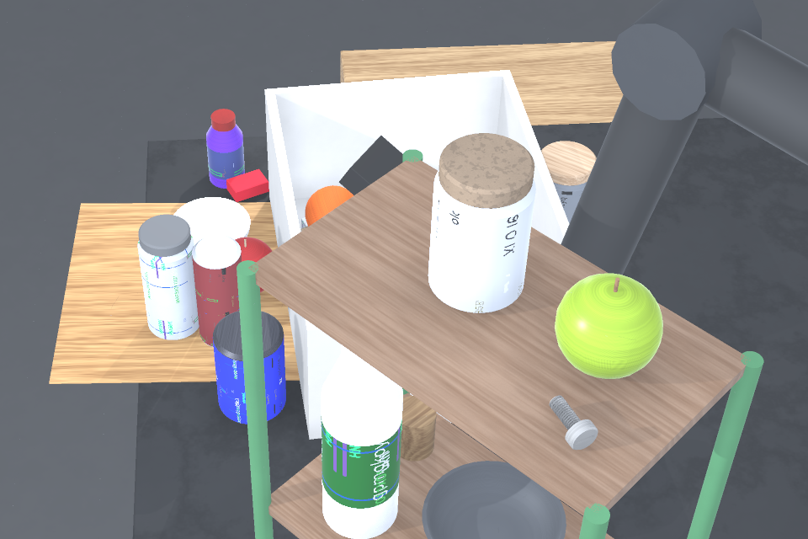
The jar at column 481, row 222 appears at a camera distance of 2.8 ft.
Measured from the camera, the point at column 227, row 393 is 4.9 ft away.
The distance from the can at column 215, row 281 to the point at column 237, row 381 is 0.4 ft.
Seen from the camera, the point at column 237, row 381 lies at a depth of 4.8 ft.
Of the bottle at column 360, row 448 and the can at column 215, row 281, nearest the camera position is the bottle.
